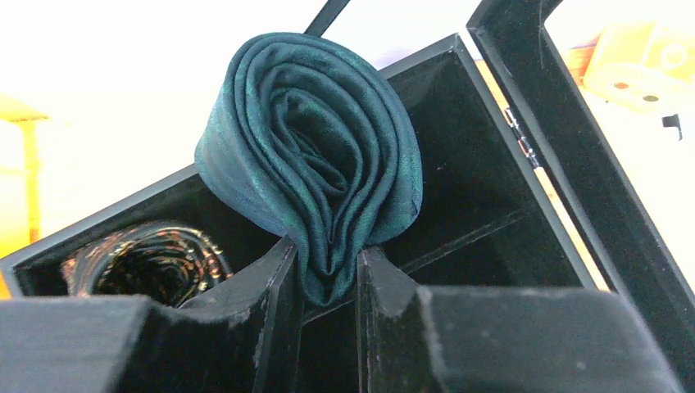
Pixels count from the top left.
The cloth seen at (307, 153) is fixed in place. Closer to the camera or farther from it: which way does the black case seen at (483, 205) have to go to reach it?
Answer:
closer
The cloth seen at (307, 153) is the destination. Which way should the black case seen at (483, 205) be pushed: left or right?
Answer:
left
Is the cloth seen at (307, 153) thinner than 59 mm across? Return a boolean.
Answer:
false
